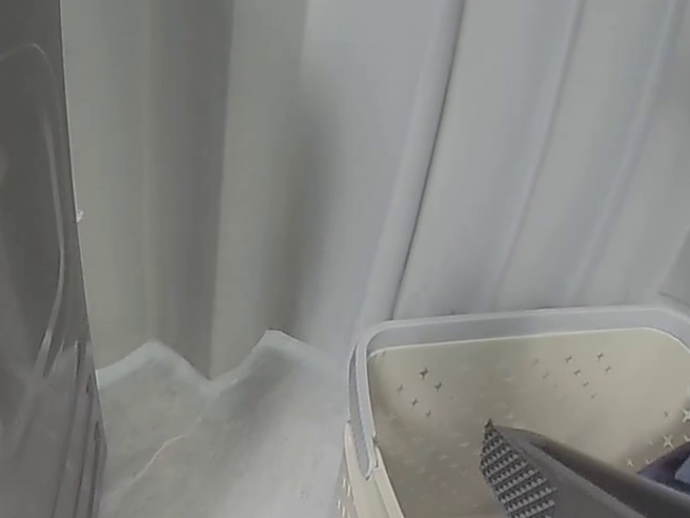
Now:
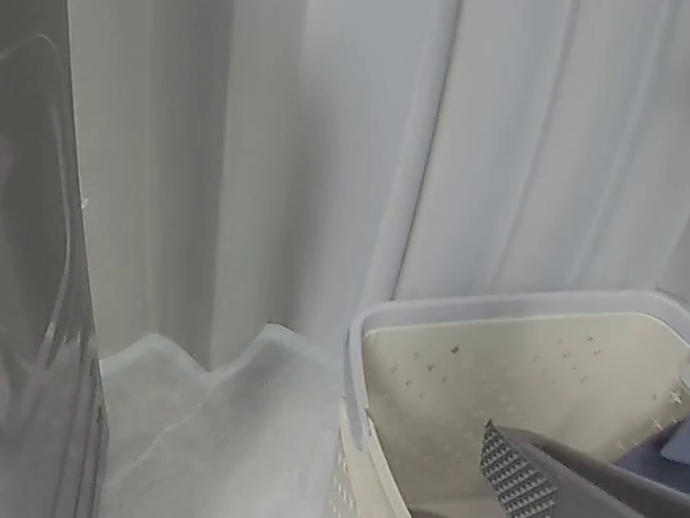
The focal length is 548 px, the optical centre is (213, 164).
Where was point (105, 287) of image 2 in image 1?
[103, 299]
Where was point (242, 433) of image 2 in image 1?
[243, 447]
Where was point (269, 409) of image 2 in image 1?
[270, 422]
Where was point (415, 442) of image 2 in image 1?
[421, 460]
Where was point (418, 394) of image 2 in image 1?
[424, 412]
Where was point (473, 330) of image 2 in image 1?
[481, 346]
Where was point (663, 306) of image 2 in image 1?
[673, 320]
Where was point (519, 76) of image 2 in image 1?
[525, 82]
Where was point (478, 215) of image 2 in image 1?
[483, 224]
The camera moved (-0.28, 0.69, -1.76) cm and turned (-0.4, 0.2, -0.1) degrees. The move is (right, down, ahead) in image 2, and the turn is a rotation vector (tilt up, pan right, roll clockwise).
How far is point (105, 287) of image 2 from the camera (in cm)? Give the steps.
In image 1: (103, 299)
Lens distortion: small
With the camera's turn undone = (103, 299) rotated by (0.4, -0.2, 0.1) degrees = (101, 295)
Parallax in y = 295 - 287 = 8 px, too small to triangulate
Estimated depth: about 77.5 cm
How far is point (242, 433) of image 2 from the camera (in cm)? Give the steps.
In image 1: (243, 447)
Lens distortion: too large to triangulate
Estimated depth: about 73.8 cm
